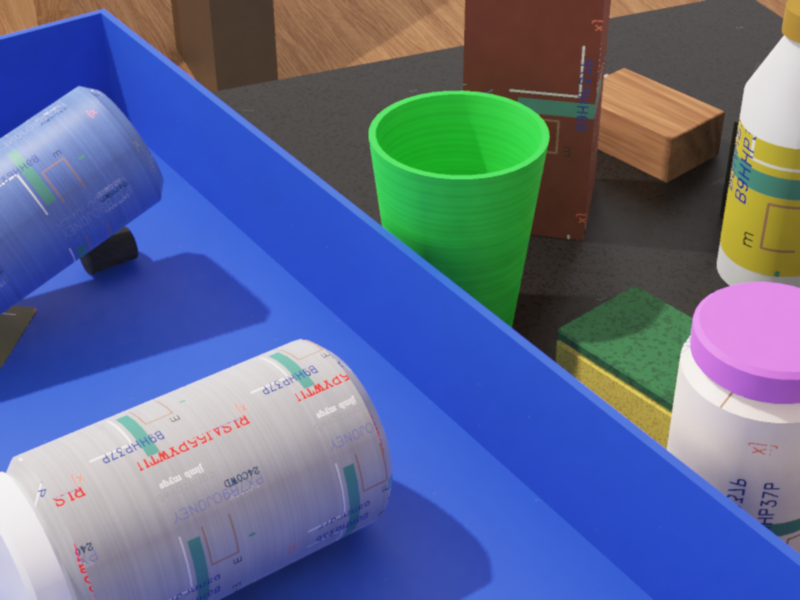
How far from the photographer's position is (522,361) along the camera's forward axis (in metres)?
0.565

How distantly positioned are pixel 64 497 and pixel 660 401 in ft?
0.864

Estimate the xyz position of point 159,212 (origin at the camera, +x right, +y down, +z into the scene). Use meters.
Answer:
(-0.137, -0.050, 0.781)

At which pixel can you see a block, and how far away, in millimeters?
(656, 126), 804 millimeters

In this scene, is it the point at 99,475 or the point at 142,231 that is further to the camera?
the point at 142,231

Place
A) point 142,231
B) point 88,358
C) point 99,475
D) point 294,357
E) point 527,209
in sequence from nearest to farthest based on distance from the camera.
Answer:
point 99,475, point 294,357, point 527,209, point 88,358, point 142,231

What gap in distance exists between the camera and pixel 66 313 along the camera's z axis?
2.305 ft

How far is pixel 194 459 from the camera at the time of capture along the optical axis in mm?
500

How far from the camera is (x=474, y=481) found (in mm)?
600

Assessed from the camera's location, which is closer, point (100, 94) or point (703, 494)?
point (703, 494)

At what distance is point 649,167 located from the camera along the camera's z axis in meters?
0.815

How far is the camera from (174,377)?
660mm

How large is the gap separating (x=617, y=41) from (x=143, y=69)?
0.348 m

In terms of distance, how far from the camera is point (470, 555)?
56.5 centimetres

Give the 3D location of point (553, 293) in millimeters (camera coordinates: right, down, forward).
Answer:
(81, -3, 720)

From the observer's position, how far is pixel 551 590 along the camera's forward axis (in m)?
0.549

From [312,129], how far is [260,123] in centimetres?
3.5

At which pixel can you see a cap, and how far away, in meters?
(111,252), 0.724 meters

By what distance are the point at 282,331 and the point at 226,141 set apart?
0.118m
